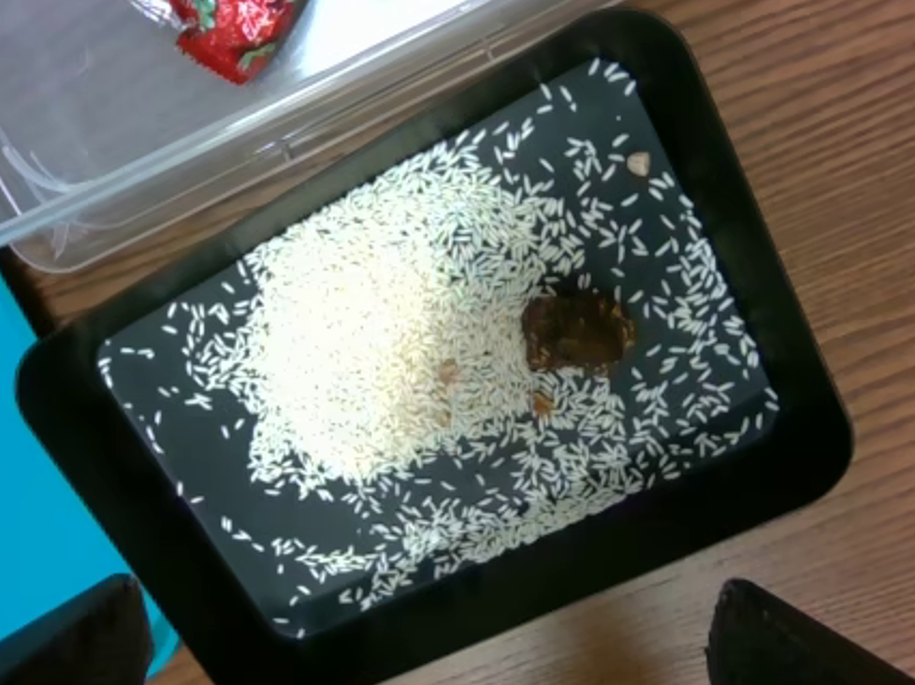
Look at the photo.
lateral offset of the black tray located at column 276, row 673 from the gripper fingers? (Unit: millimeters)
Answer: 69 mm to the left.
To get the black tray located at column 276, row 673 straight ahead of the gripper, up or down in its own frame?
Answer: Down.
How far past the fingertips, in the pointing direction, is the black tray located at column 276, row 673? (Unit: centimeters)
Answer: Approximately 15.7 cm.
